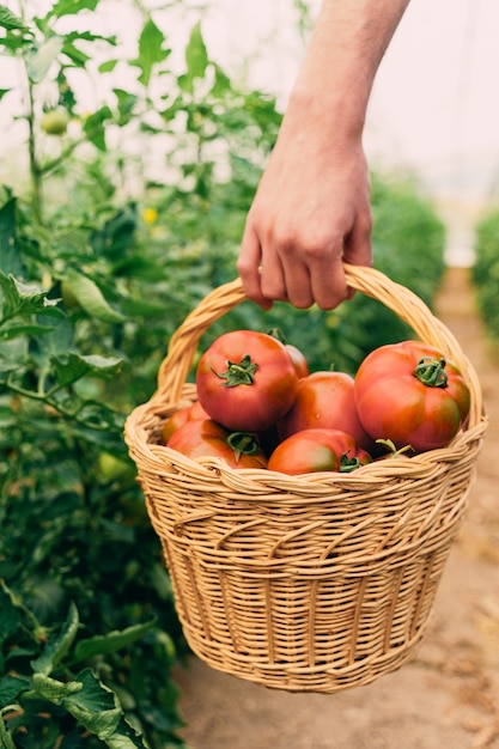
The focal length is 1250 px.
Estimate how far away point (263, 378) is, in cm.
92.7
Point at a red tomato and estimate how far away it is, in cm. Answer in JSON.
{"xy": [411, 396], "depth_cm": 89.3}
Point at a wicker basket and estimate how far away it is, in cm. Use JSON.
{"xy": [305, 531], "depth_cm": 85.1}
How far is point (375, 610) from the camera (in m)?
0.913
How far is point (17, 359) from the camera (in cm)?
97.8
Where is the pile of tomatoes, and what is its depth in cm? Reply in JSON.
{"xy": [317, 407], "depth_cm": 95.7}
